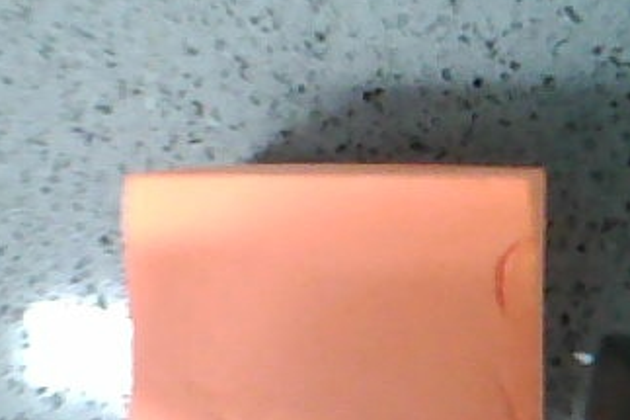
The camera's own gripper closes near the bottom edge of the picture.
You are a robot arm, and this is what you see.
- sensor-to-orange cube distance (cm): 12
